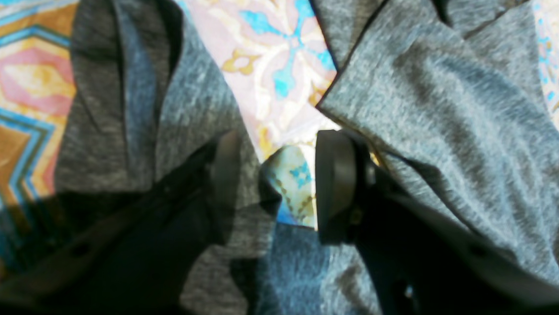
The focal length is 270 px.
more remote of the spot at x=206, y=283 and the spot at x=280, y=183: The spot at x=280, y=183
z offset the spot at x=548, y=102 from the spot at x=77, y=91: 0.144 m
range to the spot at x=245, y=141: 0.130 m
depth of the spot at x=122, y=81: 0.107 m
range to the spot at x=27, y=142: 0.099 m
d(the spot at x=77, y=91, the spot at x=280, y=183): 0.092 m
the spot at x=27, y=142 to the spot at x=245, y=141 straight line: 0.082 m
